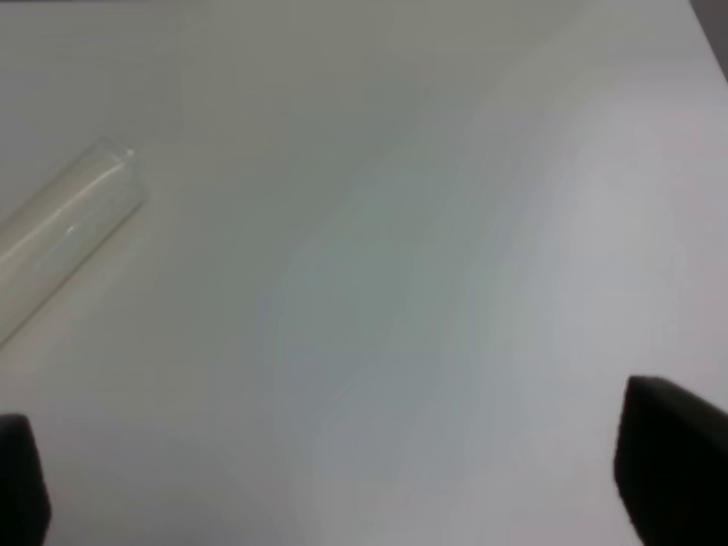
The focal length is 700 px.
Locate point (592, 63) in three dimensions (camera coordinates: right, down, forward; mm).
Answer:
(179, -182, 570)

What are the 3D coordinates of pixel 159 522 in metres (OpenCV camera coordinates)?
(-0.106, 0.118, 0.355)

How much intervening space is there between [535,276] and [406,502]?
16.9 centimetres

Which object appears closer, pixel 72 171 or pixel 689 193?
pixel 72 171

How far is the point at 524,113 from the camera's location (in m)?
0.535

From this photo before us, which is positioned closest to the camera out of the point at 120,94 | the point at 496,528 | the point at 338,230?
the point at 496,528

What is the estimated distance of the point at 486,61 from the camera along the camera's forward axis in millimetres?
570

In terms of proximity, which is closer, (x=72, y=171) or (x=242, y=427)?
(x=242, y=427)

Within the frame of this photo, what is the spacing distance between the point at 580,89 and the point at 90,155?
0.365 metres

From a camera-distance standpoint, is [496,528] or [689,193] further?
[689,193]

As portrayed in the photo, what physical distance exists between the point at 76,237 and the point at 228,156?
12.5 cm

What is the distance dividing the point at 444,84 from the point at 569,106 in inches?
3.85

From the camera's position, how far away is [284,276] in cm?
44.4

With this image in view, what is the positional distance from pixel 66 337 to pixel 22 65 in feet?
0.873

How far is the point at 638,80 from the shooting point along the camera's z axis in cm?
55.9

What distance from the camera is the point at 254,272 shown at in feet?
1.460

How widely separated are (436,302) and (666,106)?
0.859ft

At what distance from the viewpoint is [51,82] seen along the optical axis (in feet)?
1.787

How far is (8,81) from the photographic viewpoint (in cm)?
54.4

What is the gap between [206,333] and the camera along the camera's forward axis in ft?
1.372

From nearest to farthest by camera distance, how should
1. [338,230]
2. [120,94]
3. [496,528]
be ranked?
[496,528]
[338,230]
[120,94]

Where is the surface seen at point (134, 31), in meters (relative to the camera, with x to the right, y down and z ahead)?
(-0.196, -0.213, 0.586)

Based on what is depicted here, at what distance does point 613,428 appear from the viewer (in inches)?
15.26
